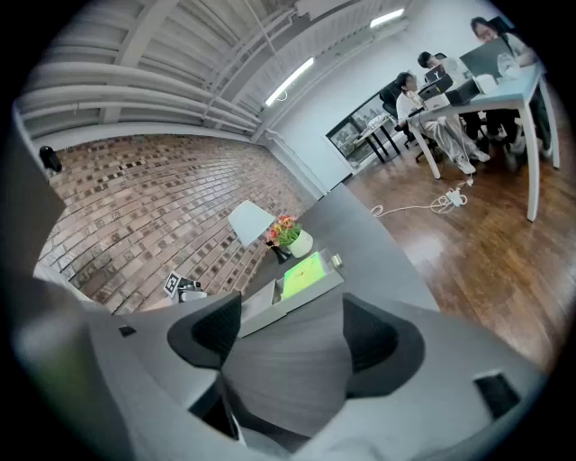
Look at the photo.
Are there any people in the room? Yes, a few people are sitting around a table at the upper right.
Estimate the distance that separates the spot at <305, 275> and pixel <363, 156>. In metres, please. No need to be exact. Just the number. 4.0
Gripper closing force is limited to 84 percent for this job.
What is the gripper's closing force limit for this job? 84 percent
Work out how far pixel <283, 311> is from the camera's viewpoint. In metres, please. No need to be exact. Just the number. 0.4
Say whether pixel <329, 151> sits closer to the lens than the spot at <305, 275> does. Nope.
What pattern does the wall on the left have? It has a brick pattern with a mix of lighter and darker bricks.
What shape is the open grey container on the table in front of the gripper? It is a long rectangle.
Depth reading at pixel <304, 250> in metres? No need to be exact. Just the number. 0.6
